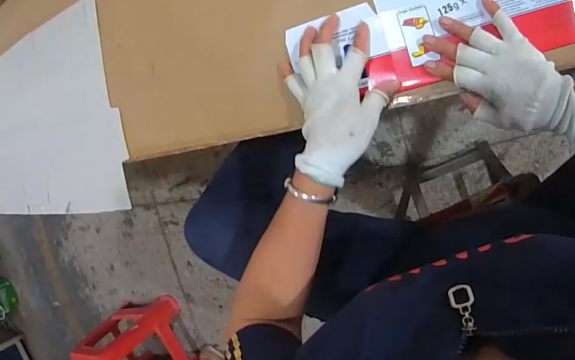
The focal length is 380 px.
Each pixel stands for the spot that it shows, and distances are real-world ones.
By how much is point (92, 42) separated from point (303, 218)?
1.503ft

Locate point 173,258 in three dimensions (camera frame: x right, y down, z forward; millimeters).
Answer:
(-486, 351, 1576)

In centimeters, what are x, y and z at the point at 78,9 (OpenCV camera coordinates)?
(-37.0, -28.4, 54.1)

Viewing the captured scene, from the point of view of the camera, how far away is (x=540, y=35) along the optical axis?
30.7cm

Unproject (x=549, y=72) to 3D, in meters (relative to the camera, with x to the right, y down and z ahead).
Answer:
(0.258, -0.091, 0.295)

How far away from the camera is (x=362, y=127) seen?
14.29 inches

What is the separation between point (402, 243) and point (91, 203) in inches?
20.78

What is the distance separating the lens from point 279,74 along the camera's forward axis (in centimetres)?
43.8

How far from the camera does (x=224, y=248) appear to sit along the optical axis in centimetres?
50.0

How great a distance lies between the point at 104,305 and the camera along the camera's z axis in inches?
75.31

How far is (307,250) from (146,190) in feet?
4.35

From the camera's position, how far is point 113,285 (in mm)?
1819

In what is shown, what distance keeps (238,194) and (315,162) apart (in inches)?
9.09

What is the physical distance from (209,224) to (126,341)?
1.16 meters

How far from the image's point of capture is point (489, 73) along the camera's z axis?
0.32 m

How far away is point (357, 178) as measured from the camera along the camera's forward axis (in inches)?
46.25

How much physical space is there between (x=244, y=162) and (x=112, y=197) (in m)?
0.24

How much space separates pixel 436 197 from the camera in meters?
1.11
